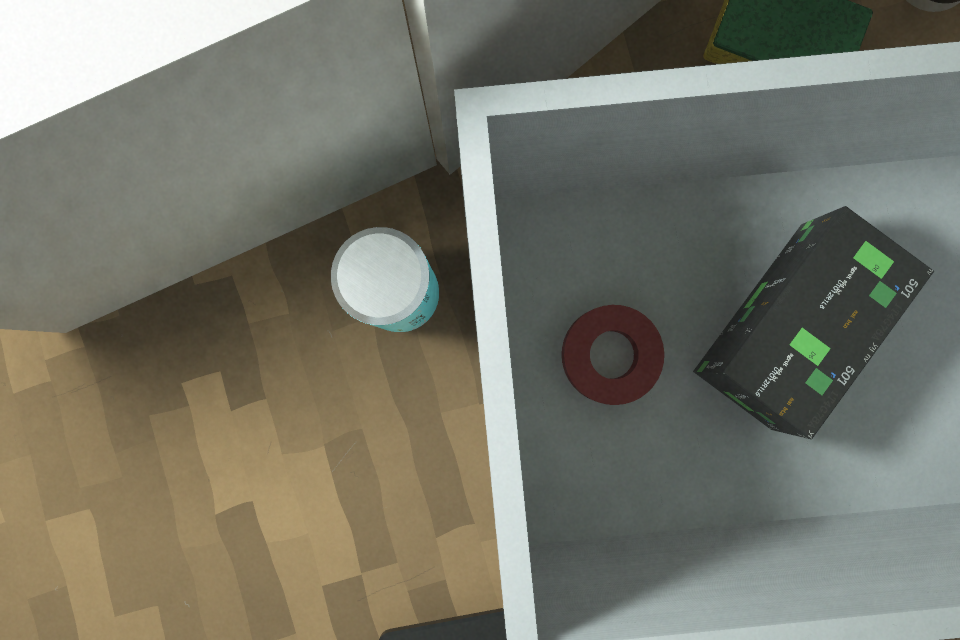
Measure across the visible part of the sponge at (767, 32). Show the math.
True span ≈ 10.0 cm
Opposite edges: (712, 32), (865, 32)
Span in the image = 865 - 712 = 153 px
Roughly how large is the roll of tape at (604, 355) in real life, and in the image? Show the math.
True span ≈ 6.6 cm
Opposite edges: (562, 355), (663, 355)
Span in the image = 663 - 562 = 101 px
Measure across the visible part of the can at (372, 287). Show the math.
True span ≈ 5.2 cm
Opposite edges: (340, 304), (427, 260)
Span in the image = √((427 - 340)² + (304 - 260)²) = 97 px
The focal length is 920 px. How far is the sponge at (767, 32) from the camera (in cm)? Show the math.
Depth = focal length × true span / span in the image = 920 × 10.0 / 153 = 60.1 cm
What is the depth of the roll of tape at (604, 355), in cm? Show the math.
Depth = focal length × true span / span in the image = 920 × 6.6 / 101 = 60.1 cm
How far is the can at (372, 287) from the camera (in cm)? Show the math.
Depth = focal length × true span / span in the image = 920 × 5.2 / 97 = 49.3 cm
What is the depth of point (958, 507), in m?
0.600
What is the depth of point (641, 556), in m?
0.548
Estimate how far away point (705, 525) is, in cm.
61.4
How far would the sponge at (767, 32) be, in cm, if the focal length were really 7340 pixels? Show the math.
Depth = focal length × true span / span in the image = 7340 × 10.0 / 153 = 479.7 cm
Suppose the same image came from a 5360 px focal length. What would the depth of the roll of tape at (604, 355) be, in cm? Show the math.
Depth = focal length × true span / span in the image = 5360 × 6.6 / 101 = 350.3 cm
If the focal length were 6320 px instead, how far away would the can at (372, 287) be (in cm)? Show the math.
Depth = focal length × true span / span in the image = 6320 × 5.2 / 97 = 338.8 cm
